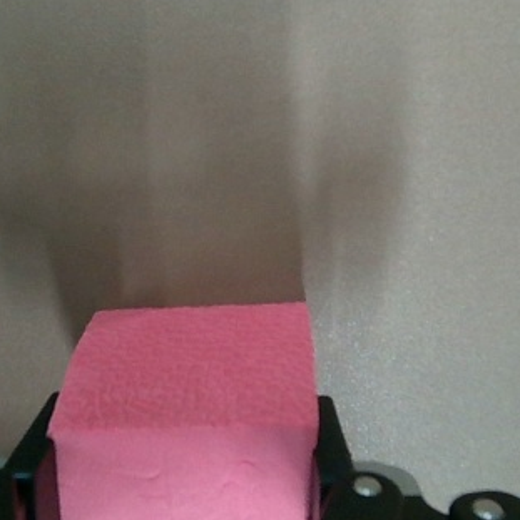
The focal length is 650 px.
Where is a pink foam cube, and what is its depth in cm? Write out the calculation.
Pixel: (186, 420)
Edges: (57, 451), (311, 451)
Size in pixels = 311 - 57 = 254 px
Physical size ≈ 5.1 cm
Distance = focal length · physical size / size in pixels = 650 · 5.1 / 254 = 13.1 cm
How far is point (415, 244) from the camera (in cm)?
17.7
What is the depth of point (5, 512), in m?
0.11
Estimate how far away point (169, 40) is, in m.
0.17
